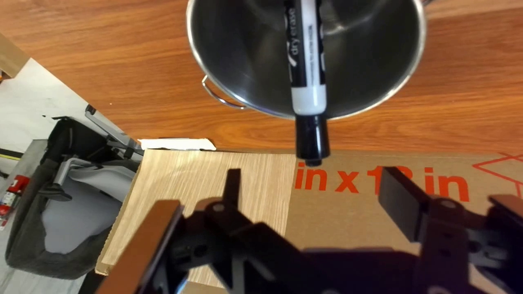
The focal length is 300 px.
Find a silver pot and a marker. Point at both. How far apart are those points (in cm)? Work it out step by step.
Silver pot: at (249, 71), depth ≈ 17.1 cm
Marker: at (309, 53), depth ≈ 13.5 cm
Difference across the image ≈ 2.8 cm
Depth difference = 17.1 - 13.5 = 3.6 cm
Straight-line distance = √(difference across the image² + depth difference²) = √(2.8² + 3.6²) = 4.6 cm
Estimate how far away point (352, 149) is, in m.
0.309
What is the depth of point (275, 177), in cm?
33.8
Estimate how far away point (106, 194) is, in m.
1.900
